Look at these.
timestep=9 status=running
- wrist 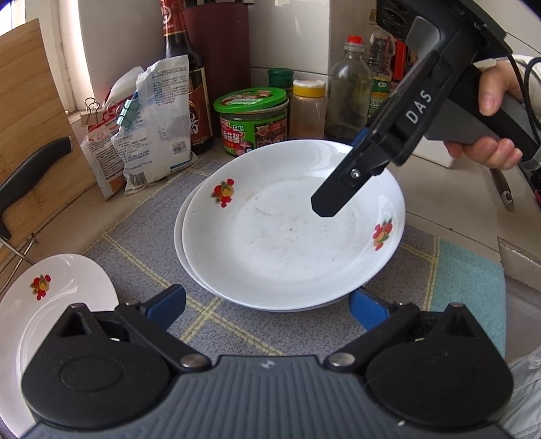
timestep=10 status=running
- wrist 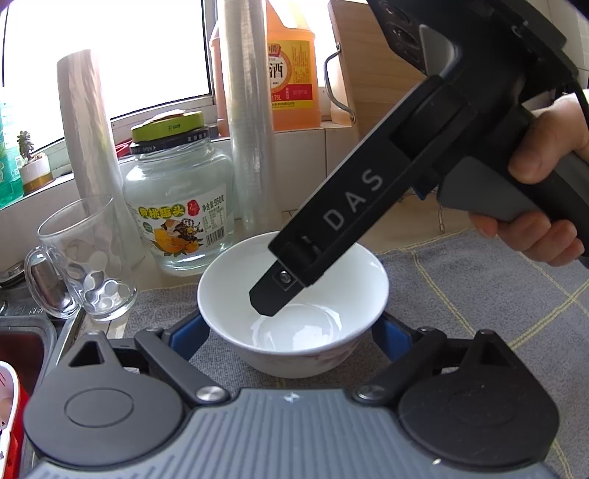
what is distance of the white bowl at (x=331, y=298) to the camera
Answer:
183 mm
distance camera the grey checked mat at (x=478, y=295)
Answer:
198 mm
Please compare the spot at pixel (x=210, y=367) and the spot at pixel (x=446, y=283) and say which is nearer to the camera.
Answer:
the spot at pixel (x=210, y=367)
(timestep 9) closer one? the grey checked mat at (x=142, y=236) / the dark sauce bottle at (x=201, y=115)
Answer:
the grey checked mat
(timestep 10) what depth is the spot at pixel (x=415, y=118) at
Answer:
62 mm
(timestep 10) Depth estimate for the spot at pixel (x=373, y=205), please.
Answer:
68 mm
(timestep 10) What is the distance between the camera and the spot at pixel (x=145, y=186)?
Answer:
208 mm
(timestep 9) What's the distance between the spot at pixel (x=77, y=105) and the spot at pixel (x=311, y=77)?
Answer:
407 mm
